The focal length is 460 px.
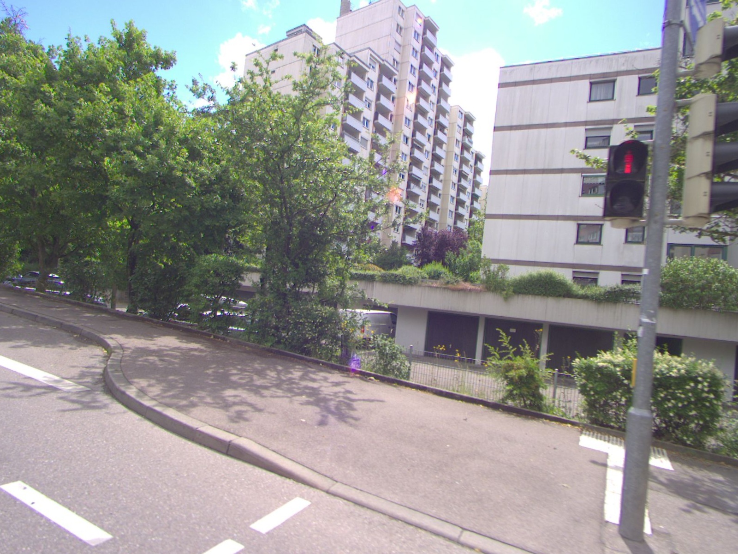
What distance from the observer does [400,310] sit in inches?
898

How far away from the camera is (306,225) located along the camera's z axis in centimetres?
928

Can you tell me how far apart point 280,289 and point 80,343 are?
11.9 feet

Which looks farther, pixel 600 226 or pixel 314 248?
pixel 600 226

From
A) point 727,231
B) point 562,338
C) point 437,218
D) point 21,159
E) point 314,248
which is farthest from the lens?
point 437,218

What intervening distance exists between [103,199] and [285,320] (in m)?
6.23

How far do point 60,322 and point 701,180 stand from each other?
10277mm

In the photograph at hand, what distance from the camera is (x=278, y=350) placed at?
8615 millimetres

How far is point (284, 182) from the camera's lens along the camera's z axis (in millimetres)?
9222

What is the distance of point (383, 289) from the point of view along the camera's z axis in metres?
22.4

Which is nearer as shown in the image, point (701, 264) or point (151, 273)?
point (151, 273)

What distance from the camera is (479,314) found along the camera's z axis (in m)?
20.8

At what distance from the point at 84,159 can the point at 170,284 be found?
322 cm

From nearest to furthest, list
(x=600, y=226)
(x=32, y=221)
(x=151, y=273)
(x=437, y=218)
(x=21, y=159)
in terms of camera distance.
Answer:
(x=151, y=273) < (x=21, y=159) < (x=32, y=221) < (x=600, y=226) < (x=437, y=218)

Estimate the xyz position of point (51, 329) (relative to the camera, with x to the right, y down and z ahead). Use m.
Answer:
(-6.07, 0.97, 8.50)

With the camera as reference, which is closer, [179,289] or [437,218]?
[179,289]

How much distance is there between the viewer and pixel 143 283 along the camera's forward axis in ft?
36.1

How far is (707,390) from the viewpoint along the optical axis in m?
5.43

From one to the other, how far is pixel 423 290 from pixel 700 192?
18419 millimetres

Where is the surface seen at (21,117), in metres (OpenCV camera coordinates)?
(-8.86, -3.92, 11.48)

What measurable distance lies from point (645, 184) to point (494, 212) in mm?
26891

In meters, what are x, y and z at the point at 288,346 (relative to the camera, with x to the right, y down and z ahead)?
(-1.62, 1.34, 8.97)

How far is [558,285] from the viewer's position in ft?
63.1
